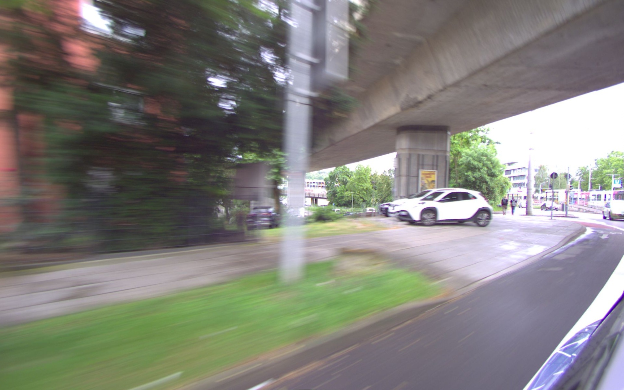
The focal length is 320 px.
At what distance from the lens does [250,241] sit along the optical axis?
805 cm

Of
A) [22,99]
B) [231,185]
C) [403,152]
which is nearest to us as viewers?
[22,99]

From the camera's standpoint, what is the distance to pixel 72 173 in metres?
6.07

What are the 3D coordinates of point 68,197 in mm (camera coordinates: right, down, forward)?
(-4877, 124, 6583)

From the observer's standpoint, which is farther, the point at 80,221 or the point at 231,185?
the point at 231,185

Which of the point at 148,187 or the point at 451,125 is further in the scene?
the point at 451,125

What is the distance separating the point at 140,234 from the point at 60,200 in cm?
148

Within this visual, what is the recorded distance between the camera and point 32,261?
5.98 m

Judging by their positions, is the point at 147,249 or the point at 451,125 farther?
the point at 451,125

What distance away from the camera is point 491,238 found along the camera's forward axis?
9.74m

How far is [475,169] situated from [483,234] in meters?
35.3

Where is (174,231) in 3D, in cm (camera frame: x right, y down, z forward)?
(-291, 84, 707)

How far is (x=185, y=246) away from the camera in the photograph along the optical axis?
724 cm

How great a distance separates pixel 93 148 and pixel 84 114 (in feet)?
2.30

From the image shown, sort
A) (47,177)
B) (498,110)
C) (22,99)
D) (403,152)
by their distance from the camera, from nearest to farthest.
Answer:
(47,177)
(22,99)
(498,110)
(403,152)

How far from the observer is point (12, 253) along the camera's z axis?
6.79 meters

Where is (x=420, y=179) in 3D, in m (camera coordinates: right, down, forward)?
(8.27, -0.85, 23.76)

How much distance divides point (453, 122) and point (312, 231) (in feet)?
55.3

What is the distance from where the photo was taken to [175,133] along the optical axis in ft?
23.4

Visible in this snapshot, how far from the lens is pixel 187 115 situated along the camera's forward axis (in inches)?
259

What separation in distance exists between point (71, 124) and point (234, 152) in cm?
362

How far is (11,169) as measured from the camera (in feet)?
21.9

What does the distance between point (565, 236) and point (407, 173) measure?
13.5 meters
